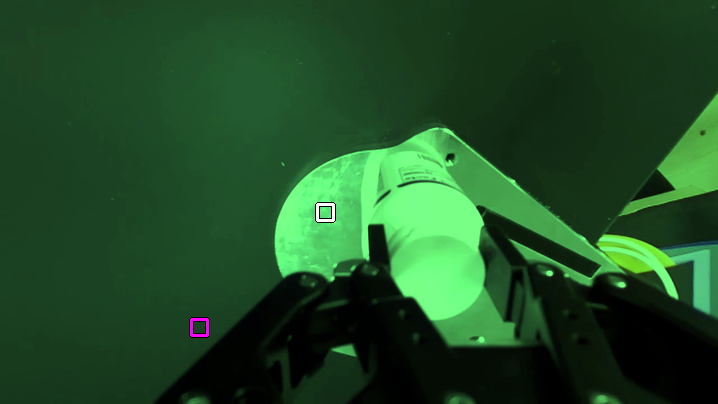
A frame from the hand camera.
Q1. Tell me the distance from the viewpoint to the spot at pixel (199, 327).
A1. 13.5 inches

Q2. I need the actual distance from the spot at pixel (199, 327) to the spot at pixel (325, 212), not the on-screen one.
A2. 6.4 inches

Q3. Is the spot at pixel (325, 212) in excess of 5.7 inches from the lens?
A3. yes

